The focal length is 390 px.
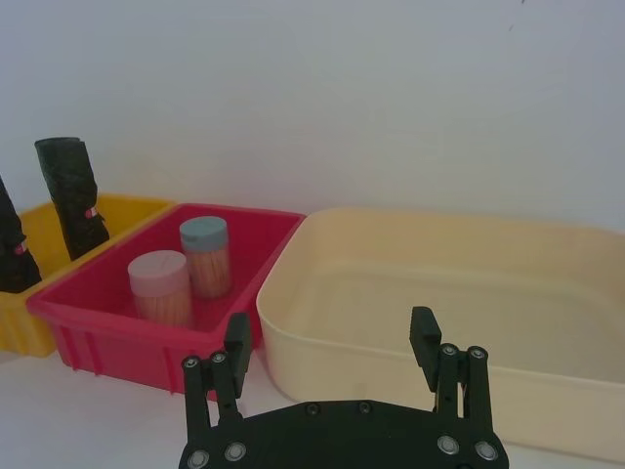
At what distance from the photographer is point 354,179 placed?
457mm

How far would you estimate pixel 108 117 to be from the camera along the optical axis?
521 mm

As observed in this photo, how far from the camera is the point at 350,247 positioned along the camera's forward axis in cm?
44.1

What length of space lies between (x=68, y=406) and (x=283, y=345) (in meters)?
0.185

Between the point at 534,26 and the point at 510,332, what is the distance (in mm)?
278

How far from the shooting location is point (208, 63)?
0.443 meters

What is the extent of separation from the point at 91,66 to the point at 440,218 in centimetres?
47.4

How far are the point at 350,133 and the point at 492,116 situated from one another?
0.482 ft

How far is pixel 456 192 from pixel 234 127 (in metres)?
0.273

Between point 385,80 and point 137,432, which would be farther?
point 385,80

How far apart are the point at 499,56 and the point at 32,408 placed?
1.643 feet

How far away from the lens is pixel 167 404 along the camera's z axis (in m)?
0.296

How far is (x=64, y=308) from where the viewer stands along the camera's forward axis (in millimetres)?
286

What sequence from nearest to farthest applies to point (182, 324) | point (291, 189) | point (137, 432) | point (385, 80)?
point (137, 432) → point (182, 324) → point (385, 80) → point (291, 189)

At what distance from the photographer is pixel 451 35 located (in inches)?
14.26

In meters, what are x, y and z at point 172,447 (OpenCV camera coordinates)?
(-0.096, 0.149, 0.268)

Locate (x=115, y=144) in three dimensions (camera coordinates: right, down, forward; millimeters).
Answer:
(-272, -128, 538)

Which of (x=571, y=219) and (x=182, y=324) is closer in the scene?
(x=182, y=324)

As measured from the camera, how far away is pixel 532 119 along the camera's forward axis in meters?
0.376

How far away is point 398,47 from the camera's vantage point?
0.380 metres

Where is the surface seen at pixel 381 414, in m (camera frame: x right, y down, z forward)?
(0.021, 0.051, 0.109)

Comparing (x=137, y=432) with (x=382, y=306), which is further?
(x=382, y=306)

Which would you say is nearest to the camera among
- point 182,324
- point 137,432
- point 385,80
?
point 137,432
